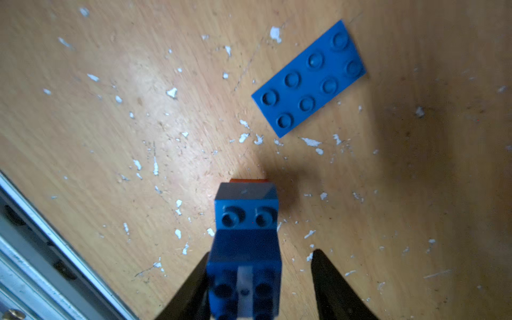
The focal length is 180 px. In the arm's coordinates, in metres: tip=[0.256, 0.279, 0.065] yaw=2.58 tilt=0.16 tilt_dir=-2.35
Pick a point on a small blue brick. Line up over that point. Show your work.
Small blue brick: pixel (328, 67)
Going straight down, the gripper lands at: (260, 261)
Gap right in the image: about 0.039 m
Gap up in the image: about 0.093 m
Image right, in the arm's axes = (cos(yaw), sin(yaw)) = (cos(2.58), sin(2.58)) = (-0.846, 0.533)
Image up, in the arm's axes = (-sin(yaw), cos(yaw)) = (-0.533, -0.846)
Move = gap right * image right + gap up * image up = 0.039 * (-0.846, 0.533) + 0.093 * (-0.533, -0.846) = (-0.083, -0.058) m
Goal = tip + move = (0.256, 0.279) + (-0.083, -0.058) = (0.173, 0.221) m
Length of the move = sqrt((-0.083)^2 + (-0.058)^2) = 0.101 m
Lined up to begin with (within 0.02 m)? 0.101 >= 0.02, so no
